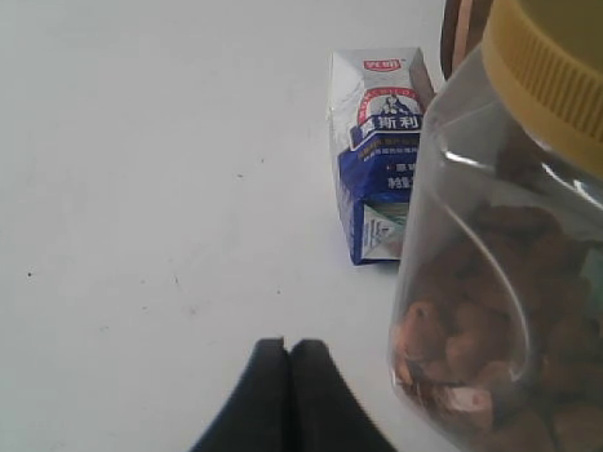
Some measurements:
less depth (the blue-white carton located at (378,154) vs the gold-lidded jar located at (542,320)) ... The gold-lidded jar.
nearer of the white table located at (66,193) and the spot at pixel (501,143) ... The spot at pixel (501,143).
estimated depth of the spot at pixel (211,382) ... 23.9 centimeters.
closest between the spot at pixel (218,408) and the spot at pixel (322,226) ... The spot at pixel (218,408).
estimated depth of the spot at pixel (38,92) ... 36.9 centimeters.
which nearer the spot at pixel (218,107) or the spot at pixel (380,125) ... The spot at pixel (380,125).
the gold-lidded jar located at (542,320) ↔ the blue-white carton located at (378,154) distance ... 11.7 centimeters.
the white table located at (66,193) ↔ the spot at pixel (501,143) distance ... 23.7 centimeters.
